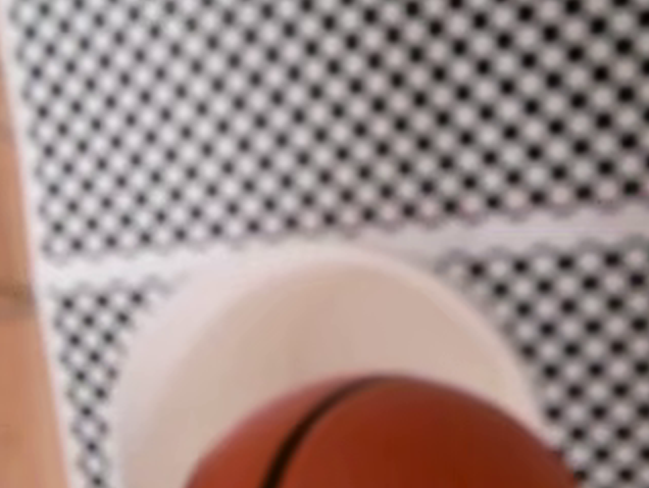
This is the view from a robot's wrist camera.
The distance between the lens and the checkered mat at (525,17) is 0.225 m.
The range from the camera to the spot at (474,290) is 0.234 m.
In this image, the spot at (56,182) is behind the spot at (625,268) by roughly 0.043 m.
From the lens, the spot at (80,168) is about 0.263 m away.
